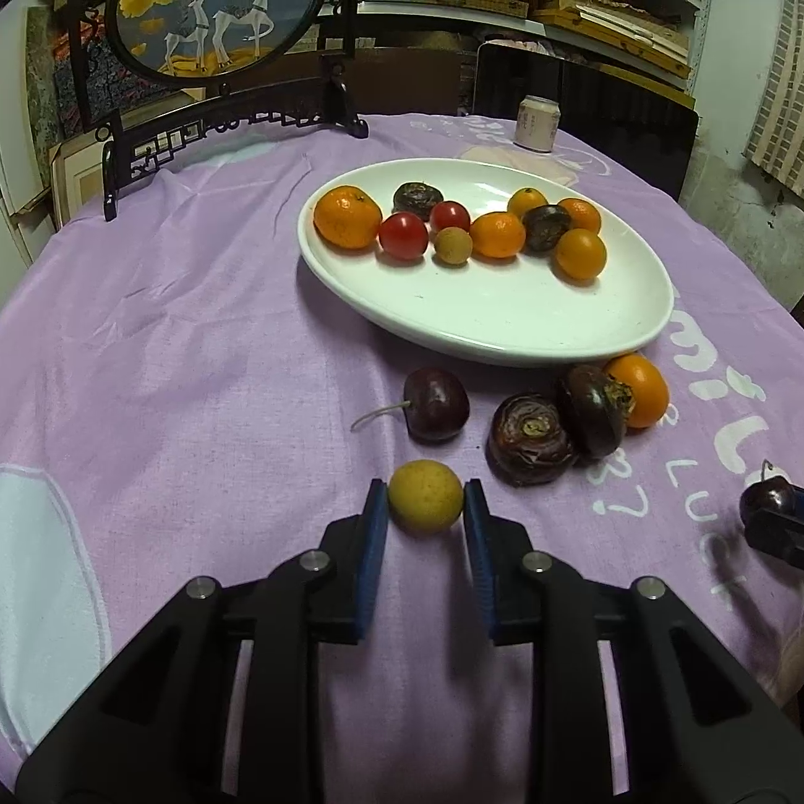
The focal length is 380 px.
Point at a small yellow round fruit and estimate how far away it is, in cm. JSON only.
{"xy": [425, 504], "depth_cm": 11.7}
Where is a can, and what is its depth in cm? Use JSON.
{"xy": [537, 123], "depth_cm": 45.1}
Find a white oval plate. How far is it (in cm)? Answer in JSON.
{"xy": [517, 322], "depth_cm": 20.8}
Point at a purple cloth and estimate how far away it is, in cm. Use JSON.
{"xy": [175, 346], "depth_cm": 17.9}
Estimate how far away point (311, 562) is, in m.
0.08
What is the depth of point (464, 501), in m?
0.12
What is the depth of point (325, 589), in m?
0.07
